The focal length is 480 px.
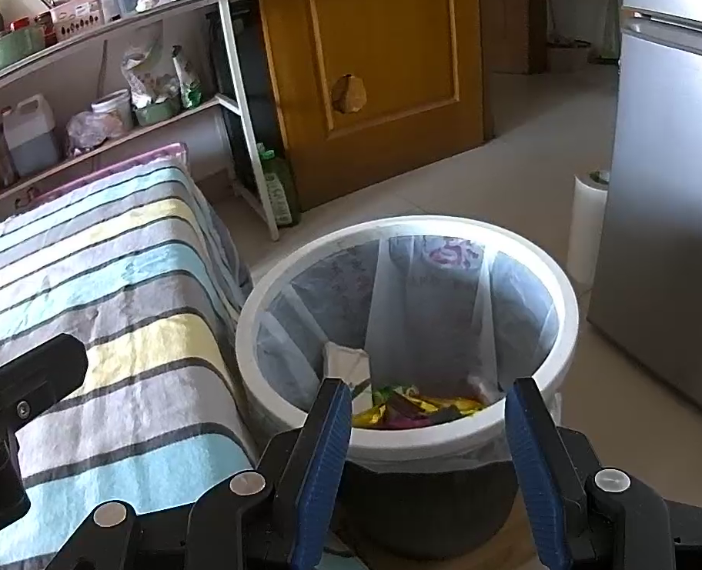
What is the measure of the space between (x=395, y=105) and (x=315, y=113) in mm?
279

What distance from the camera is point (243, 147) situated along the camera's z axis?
139.6 cm

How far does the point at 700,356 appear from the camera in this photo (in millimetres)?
605

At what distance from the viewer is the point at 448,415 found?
33.6 cm

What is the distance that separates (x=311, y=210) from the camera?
1464 millimetres

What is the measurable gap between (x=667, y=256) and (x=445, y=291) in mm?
432

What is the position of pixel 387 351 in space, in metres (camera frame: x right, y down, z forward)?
(0.035, 0.064, 0.456)

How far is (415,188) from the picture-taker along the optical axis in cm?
147.7

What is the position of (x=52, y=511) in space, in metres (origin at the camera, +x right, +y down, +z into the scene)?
(-0.151, 0.109, 0.180)

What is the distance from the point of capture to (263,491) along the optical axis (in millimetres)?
77

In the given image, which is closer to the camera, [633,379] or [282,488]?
[282,488]

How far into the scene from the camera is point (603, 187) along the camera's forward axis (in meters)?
0.841

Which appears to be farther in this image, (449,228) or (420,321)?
(420,321)

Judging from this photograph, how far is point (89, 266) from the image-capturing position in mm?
365

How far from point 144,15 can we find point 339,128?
0.686m

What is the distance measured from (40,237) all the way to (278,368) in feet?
1.091

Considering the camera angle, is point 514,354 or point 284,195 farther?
point 284,195

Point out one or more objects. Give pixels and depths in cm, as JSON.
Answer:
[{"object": "round white-rimmed trash bin", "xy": [408, 235], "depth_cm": 41.9}]
